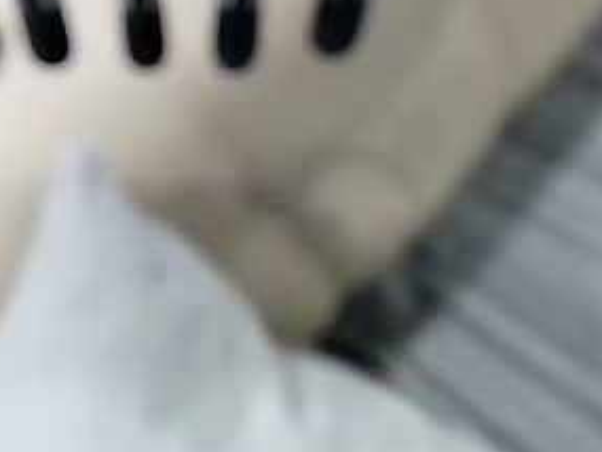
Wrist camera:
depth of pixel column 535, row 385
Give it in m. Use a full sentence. Measured from the camera, pixel column 535, row 385 is 0.514 m away.
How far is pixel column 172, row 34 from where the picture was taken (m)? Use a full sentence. The depth of pixel column 172, row 34 is 0.330 m.
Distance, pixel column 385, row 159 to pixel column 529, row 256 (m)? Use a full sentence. The distance separating pixel column 385, row 159 and pixel column 529, row 256 is roughly 0.168 m.
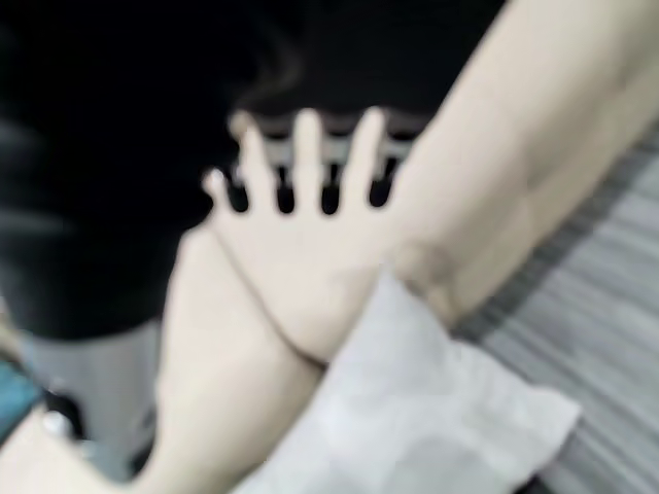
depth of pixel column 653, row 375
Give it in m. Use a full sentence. Measured from the camera, pixel column 653, row 375 is 0.477 m away.
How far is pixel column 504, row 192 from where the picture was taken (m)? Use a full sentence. The depth of pixel column 504, row 192 is 0.456 m.
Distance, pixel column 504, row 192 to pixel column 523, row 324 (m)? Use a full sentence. The distance separating pixel column 504, row 192 and pixel column 523, row 324 is roughly 0.272 m.
